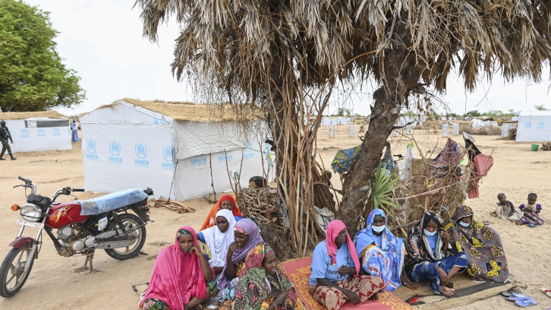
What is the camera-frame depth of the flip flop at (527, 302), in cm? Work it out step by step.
Edges: (515, 304), (534, 299)
Physical size across the view ≈ 21.1 cm
Apparent size = √((534 − 515)² + (304 − 299)²) = 20 px
Focal length ≈ 390 px
Depth = focal length × physical size / apparent size = 390 × 21.1 / 20 = 411.4 cm
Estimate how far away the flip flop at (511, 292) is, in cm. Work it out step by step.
Edges: (500, 292), (521, 291)
Physical size across the view ≈ 23.2 cm
Apparent size = √((521 − 500)² + (292 − 291)²) = 21 px
Depth = focal length × physical size / apparent size = 390 × 23.2 / 21 = 430.9 cm
